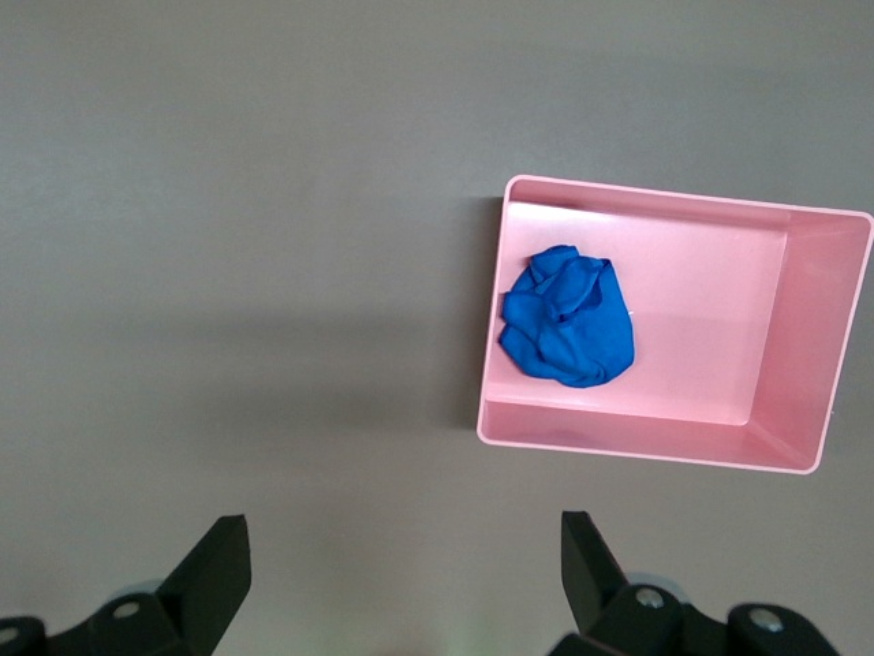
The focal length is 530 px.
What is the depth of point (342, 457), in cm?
59.9
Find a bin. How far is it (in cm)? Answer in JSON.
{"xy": [820, 343], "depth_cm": 49.4}
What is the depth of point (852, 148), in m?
0.54
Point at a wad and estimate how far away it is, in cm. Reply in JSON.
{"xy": [566, 332], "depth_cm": 54.5}
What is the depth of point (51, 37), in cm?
52.5
